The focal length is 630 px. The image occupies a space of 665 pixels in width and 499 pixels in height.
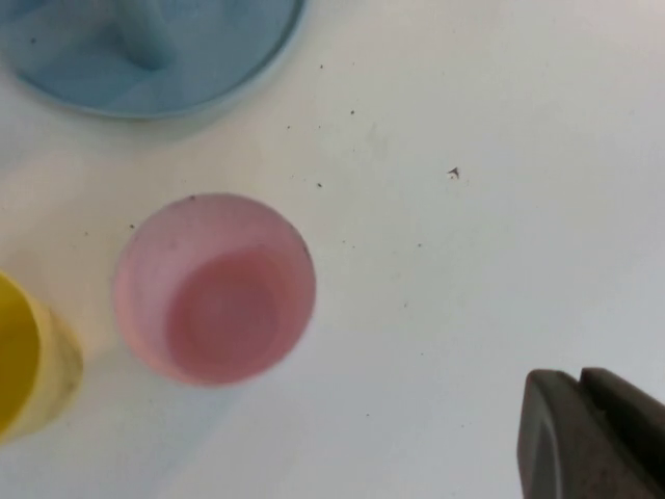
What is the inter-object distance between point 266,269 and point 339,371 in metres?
0.066

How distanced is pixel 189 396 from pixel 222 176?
12.3 cm

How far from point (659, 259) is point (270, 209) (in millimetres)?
222

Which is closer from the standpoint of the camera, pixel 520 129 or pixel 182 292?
pixel 182 292

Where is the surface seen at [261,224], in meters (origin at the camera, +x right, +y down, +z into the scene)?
(-0.036, -0.018, 0.340)

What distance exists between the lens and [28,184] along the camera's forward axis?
0.348 meters

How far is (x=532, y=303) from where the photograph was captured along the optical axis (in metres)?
0.346

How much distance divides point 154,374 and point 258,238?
0.288 feet

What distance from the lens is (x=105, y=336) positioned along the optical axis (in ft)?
1.059

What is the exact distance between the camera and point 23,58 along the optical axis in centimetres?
36.1

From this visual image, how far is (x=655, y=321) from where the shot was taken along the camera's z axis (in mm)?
350

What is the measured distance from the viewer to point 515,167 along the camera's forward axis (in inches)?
14.61

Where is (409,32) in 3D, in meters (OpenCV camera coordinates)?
(0.050, -0.139, 0.389)

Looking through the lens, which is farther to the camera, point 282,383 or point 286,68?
point 286,68

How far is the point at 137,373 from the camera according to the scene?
0.318 m

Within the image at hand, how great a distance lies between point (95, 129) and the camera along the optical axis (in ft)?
1.171

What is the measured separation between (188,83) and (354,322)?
16.8 centimetres

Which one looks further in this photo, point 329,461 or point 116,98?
point 116,98

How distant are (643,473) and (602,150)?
0.336 metres

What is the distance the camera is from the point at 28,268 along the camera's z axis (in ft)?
1.102

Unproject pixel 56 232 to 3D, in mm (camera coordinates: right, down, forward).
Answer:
(-147, -14, 342)
